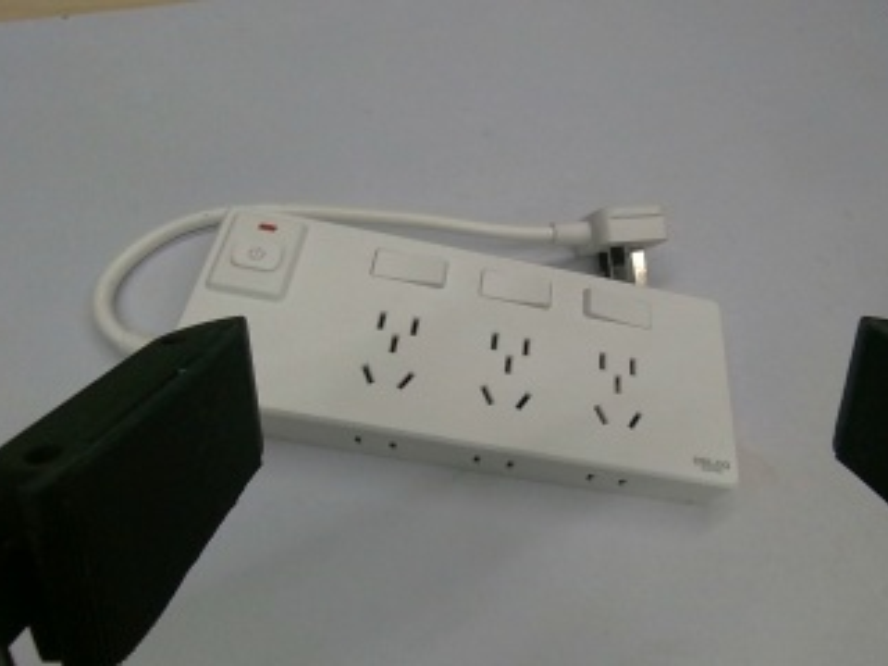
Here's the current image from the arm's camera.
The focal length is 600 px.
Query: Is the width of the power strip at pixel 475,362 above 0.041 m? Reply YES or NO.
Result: YES
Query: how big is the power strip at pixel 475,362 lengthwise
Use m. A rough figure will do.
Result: Maybe 0.21 m.
